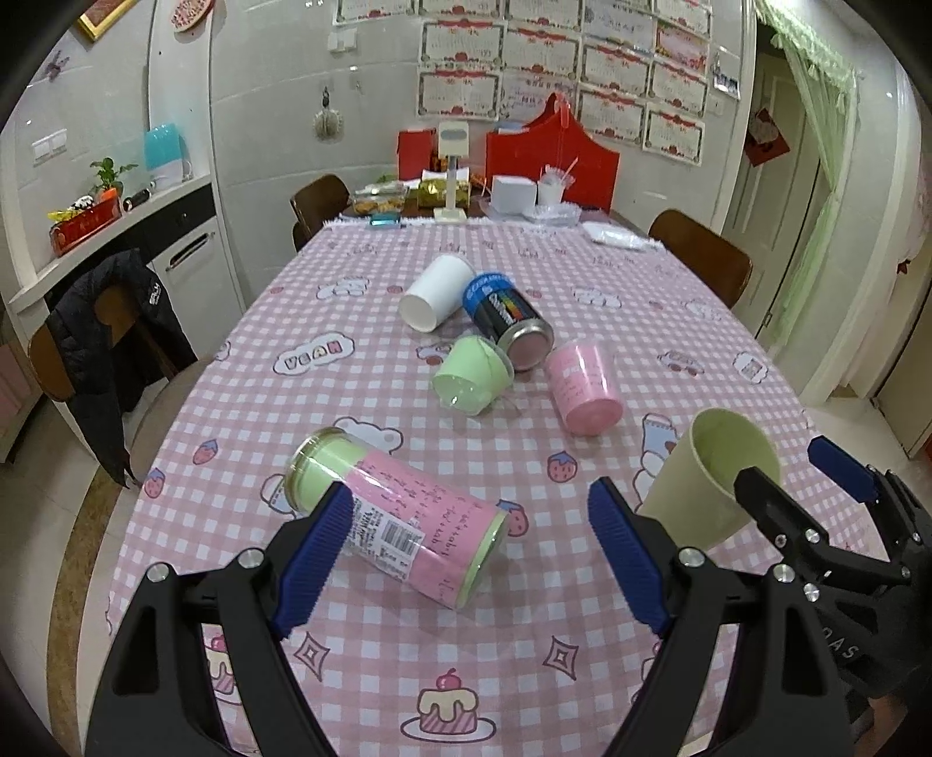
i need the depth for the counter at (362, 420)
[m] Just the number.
0.314

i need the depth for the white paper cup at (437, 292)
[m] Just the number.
0.393

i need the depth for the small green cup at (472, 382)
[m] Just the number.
0.294

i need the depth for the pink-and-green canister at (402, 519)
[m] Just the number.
0.179

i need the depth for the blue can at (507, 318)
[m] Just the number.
0.340

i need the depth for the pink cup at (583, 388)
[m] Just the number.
0.290

